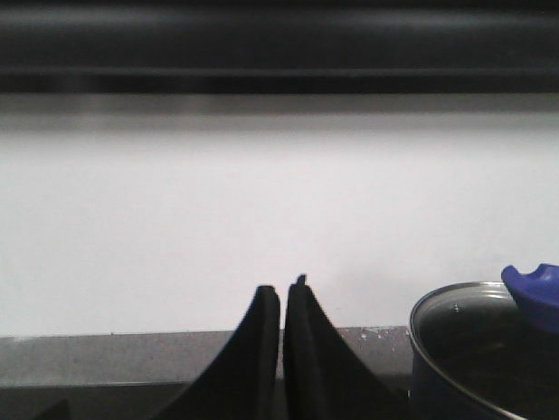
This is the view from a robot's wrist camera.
i need the depth for pixel 399,289
(Unit: cm)
Answer: 56.4
Pick the farther one: pixel 250,80 or pixel 260,176.
Answer: pixel 260,176
Could you estimate how far pixel 548,42 is from the camera, in cm?
Answer: 44.7
